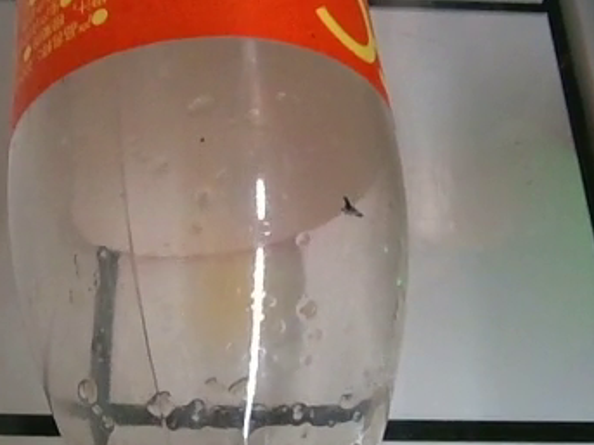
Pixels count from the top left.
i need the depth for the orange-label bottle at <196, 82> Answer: 91 millimetres
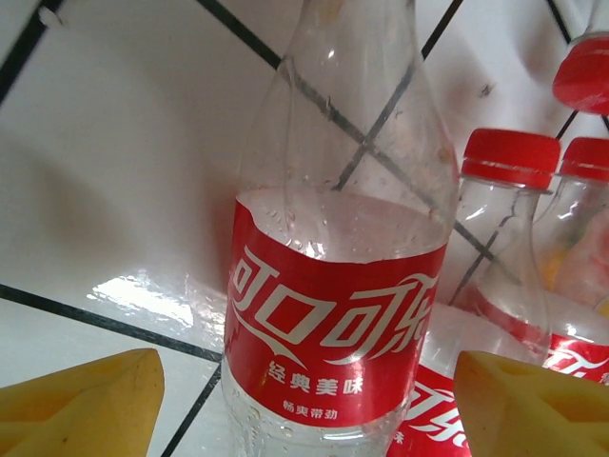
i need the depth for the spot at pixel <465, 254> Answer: 191 millimetres
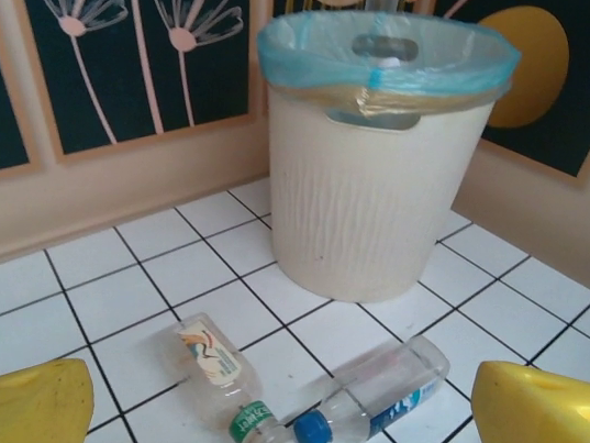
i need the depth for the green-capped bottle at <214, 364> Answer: 398 millimetres
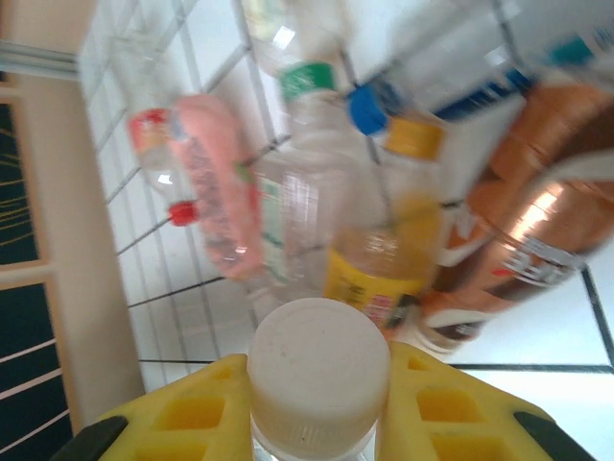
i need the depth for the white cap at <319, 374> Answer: 74 millimetres
